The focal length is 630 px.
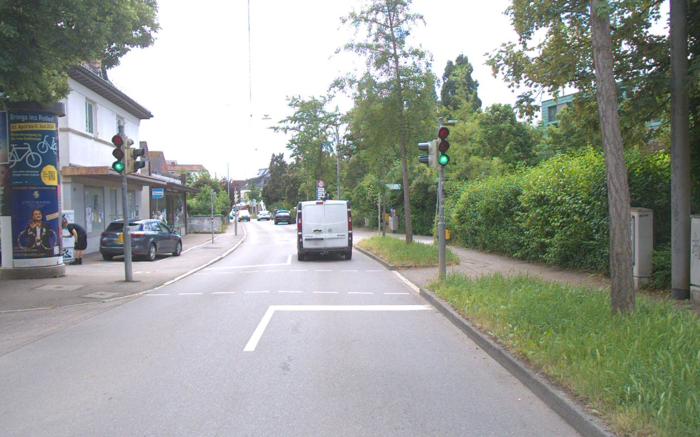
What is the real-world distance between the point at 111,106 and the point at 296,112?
2820 centimetres

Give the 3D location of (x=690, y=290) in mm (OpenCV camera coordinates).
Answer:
(5686, 1148, 10534)

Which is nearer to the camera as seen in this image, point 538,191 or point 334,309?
point 334,309

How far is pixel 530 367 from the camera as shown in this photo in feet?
20.0

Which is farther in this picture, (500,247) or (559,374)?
(500,247)

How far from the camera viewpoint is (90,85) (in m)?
23.9

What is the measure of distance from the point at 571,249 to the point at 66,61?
1180 centimetres

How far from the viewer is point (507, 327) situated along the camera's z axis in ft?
24.2

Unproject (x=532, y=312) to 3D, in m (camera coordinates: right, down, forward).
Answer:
(2.08, 1.03, 7.21)

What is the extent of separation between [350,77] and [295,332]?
14.4 m

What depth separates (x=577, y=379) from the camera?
5255 mm

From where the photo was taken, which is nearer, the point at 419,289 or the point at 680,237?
the point at 680,237

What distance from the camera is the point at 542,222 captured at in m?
16.9

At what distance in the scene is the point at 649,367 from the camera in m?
4.72

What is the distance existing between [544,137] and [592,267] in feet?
112

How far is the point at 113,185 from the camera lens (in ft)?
90.2

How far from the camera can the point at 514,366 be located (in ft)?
20.8

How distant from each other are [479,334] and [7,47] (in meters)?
10.0

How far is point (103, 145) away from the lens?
2640cm

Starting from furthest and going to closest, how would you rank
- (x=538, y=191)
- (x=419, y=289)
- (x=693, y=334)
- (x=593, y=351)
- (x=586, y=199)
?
(x=538, y=191)
(x=586, y=199)
(x=419, y=289)
(x=593, y=351)
(x=693, y=334)

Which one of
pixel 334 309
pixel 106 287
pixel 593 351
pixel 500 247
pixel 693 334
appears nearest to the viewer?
pixel 693 334

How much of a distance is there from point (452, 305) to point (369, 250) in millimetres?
14289

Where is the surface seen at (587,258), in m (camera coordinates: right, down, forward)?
(5.59, 0.89, 14.87)
